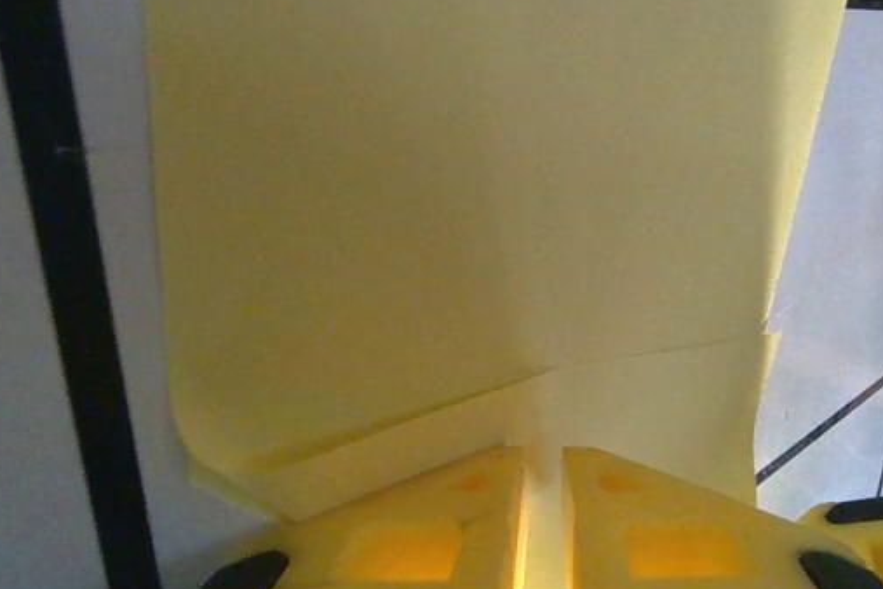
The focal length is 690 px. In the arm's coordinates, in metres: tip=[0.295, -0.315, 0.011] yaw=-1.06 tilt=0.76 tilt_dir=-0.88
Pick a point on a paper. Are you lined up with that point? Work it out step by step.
Paper: at (497, 121)
Going straight down, the gripper lands at: (528, 471)
Offset right in the picture ≈ -0.004 m
Offset up in the picture ≈ 0.049 m
Picture right, in the arm's axes = (cos(yaw), sin(yaw)) = (cos(-1.06), sin(-1.06)) = (0.489, -0.872)
Picture up, in the arm's axes = (-sin(yaw), cos(yaw)) = (0.872, 0.489)
Move = offset right × picture right + offset up × picture up = -0.004 × (0.489, -0.872) + 0.049 × (0.872, 0.489) = (0.041, 0.027) m
New position = tip + move = (0.295, -0.315) + (0.041, 0.027) = (0.336, -0.288) m
Distance to move = √(0.041² + 0.027²) = 0.049 m
Lined up (within 0.02 m)? 0.049 ≥ 0.02, so no
